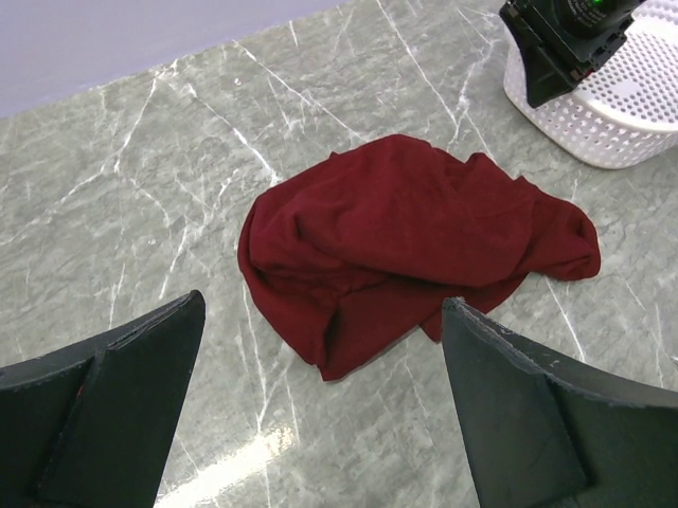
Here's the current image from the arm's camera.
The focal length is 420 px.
Query: If I poke the basket at (x=618, y=121) on its left side, will it slide toward the centre of the photo?
Result: No.
Query: Sweeping sideways from the photo's centre, which direction gets you to the basket at (x=618, y=121) before you hit the edge, right or left?
Result: Right.
